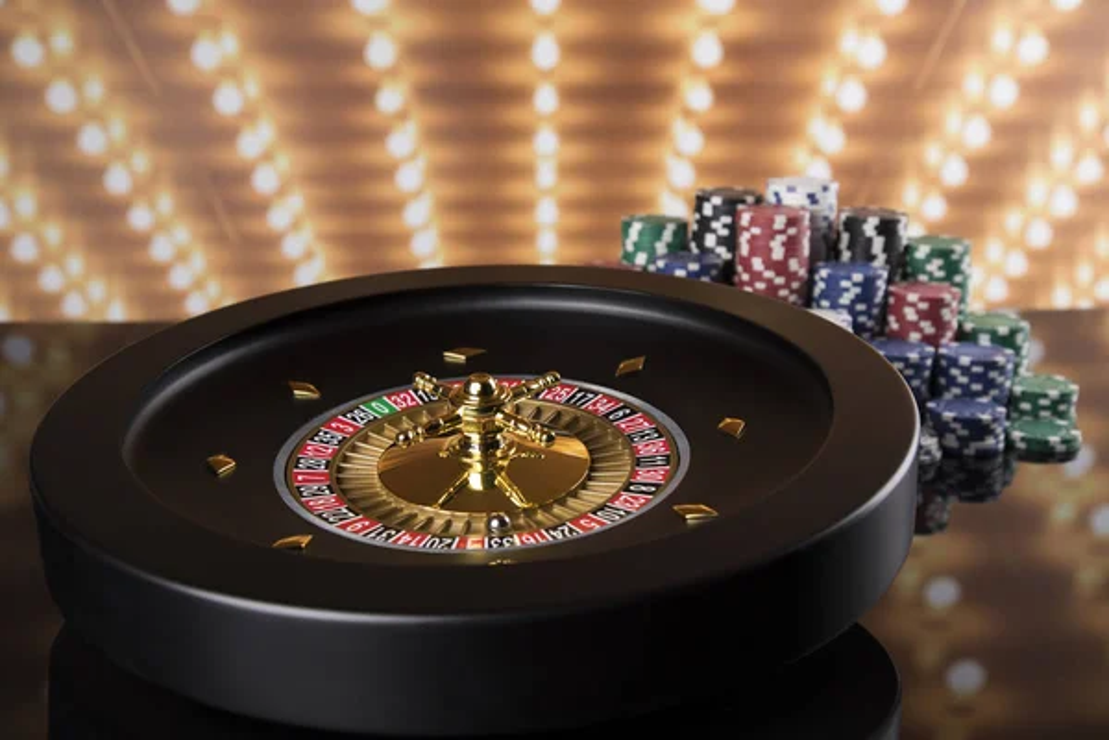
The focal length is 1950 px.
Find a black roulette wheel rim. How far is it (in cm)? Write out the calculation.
Position in the image: (498, 600)
Edges: (47, 570), (912, 526)
Size in pixels = sqrt((912 - 47)**2 + (570 - 526)**2) = 866 px
True size ~ 39.0 cm
Distance = focal length * true size / size in pixels = 1950 * 39.0 / 866 = 87.8 cm
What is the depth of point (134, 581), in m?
0.878
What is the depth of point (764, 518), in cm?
89.6
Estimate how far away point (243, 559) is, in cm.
87.9
